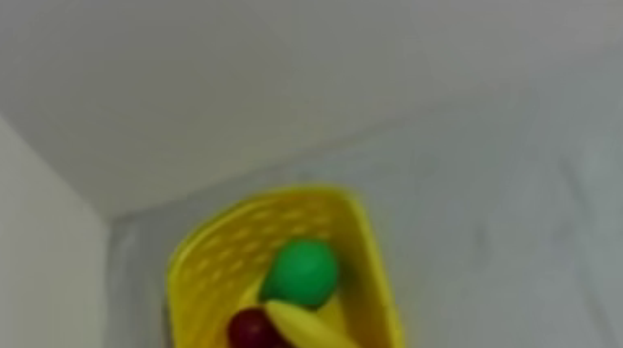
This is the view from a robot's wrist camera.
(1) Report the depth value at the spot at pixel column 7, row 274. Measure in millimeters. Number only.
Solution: 539
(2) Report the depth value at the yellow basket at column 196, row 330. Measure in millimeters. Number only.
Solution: 558
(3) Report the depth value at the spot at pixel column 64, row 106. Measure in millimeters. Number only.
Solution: 628
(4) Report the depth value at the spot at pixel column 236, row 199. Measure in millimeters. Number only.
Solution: 737
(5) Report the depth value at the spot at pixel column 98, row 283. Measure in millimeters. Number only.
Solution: 684
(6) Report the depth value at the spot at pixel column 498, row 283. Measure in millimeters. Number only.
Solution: 582
